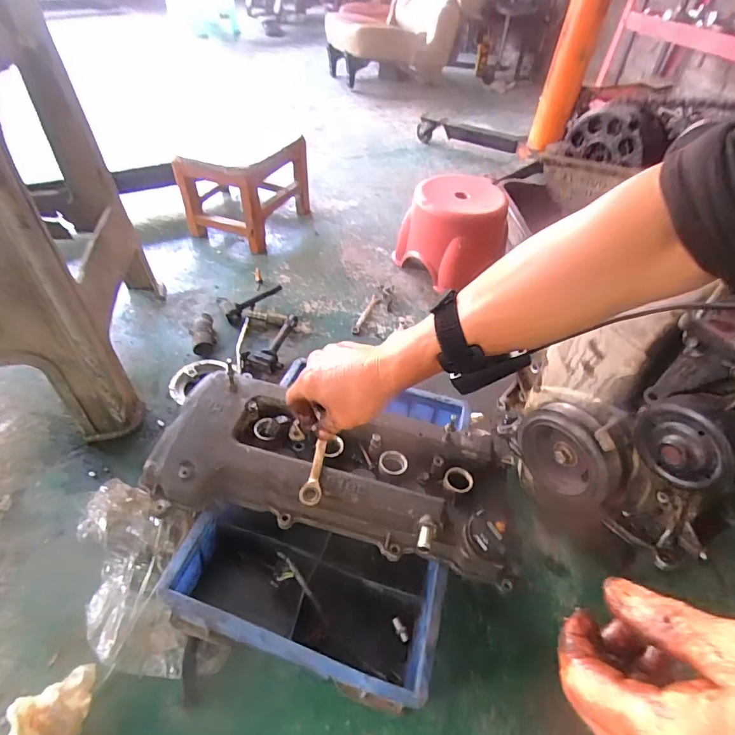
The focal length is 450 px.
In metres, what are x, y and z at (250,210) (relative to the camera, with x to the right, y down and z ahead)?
(-0.288, -0.387, 1.115)

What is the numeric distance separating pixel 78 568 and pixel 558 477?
645mm

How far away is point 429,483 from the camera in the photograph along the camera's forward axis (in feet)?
1.919

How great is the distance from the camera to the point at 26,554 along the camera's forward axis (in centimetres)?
63.7

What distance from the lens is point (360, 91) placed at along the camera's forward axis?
2152 millimetres

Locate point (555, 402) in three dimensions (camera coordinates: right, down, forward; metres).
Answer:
(0.240, 0.044, 0.579)

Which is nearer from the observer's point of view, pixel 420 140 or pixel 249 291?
pixel 249 291

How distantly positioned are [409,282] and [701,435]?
819mm

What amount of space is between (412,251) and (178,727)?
983mm

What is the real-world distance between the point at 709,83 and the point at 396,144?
124.5 centimetres

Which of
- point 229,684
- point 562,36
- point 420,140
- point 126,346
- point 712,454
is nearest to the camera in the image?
point 712,454

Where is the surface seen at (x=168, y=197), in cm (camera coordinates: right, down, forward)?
(-71.3, -61.0, 162.7)

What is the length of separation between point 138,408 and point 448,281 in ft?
2.480

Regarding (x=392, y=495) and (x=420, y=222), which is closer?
(x=392, y=495)

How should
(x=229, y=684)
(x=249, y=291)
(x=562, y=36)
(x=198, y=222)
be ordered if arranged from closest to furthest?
(x=229, y=684) < (x=249, y=291) < (x=198, y=222) < (x=562, y=36)

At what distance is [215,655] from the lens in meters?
0.558

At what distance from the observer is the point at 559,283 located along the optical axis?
0.292m

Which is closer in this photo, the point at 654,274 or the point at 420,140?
the point at 654,274

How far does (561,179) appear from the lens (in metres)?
0.439

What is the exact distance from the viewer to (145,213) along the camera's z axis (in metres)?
1.714

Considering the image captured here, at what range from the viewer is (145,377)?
0.859m

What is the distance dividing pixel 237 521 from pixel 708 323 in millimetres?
563

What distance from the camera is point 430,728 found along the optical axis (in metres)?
0.532
